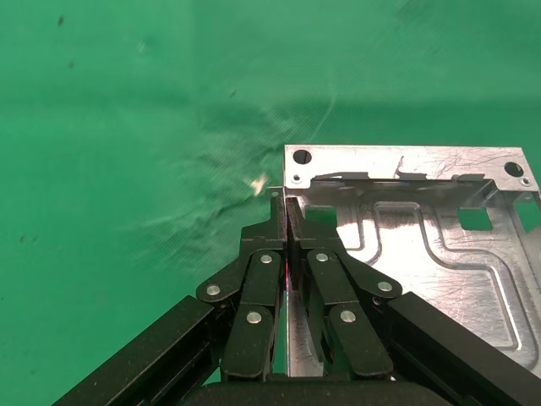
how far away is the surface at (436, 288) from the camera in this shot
I'd say 6.3 in.
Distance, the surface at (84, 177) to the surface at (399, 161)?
roughly 6.3 in
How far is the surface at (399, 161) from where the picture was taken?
6.6 in or so.
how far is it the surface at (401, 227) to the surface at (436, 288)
Close to 1.2 in.
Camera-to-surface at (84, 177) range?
The camera is 7.7 in from the surface at (84, 177).
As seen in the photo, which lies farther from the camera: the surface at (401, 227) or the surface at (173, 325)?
I think the surface at (401, 227).
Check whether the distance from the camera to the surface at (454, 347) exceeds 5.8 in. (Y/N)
N
